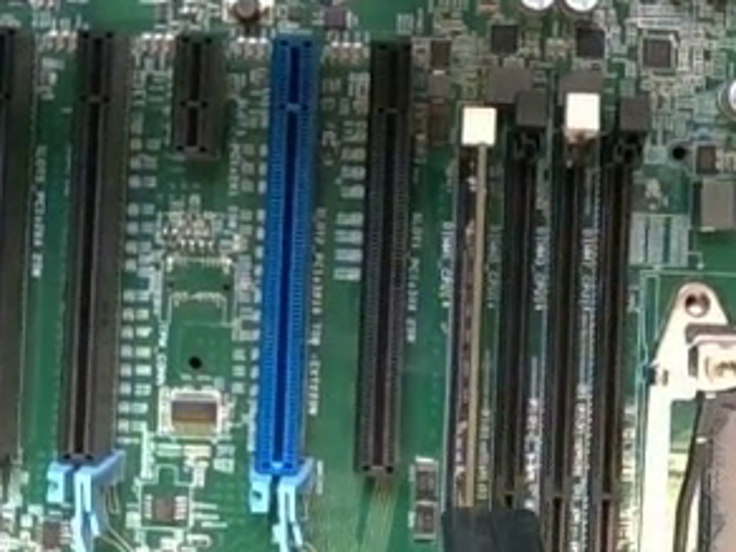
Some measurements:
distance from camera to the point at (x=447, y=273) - 21.5 cm
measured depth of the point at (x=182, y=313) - 21.8 cm
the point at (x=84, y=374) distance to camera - 21.1 cm
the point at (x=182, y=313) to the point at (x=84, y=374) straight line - 2.3 cm
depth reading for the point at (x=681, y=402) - 21.5 cm
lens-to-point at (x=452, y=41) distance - 21.1 cm
